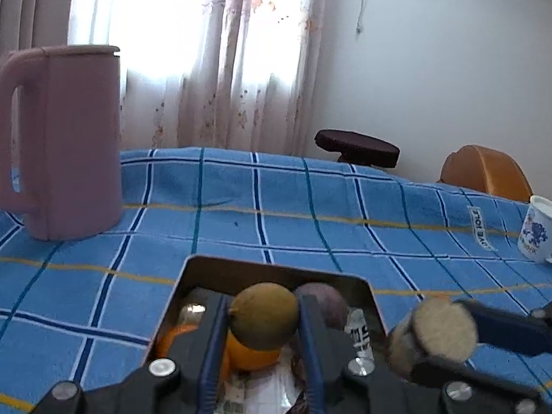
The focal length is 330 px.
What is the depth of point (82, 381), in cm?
17.2
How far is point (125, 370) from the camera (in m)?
0.190
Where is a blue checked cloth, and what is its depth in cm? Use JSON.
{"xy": [74, 309], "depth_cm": 22.7}
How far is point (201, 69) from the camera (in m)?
1.296
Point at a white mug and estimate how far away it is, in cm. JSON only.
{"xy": [537, 225], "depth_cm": 41.3}
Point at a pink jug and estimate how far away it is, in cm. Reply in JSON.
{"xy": [68, 196], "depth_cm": 30.8}
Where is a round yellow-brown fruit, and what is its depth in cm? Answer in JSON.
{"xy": [264, 312], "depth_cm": 10.8}
